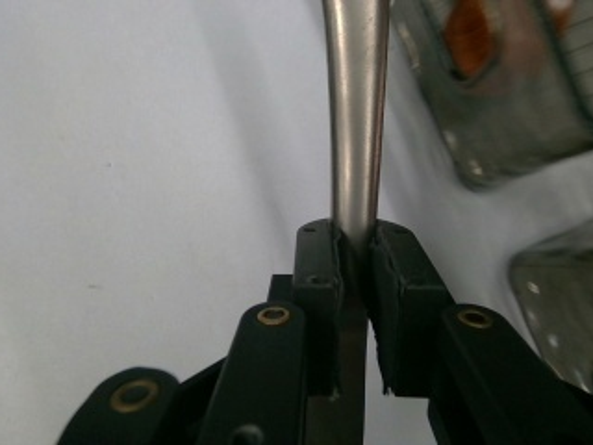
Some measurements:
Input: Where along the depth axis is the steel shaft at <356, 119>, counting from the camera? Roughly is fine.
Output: ~78mm
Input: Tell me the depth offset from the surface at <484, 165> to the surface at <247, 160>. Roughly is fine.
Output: ~23mm
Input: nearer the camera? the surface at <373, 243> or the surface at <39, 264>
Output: the surface at <373, 243>
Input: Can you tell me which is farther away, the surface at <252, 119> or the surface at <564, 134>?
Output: the surface at <252, 119>
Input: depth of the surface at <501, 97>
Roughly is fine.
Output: ~117mm
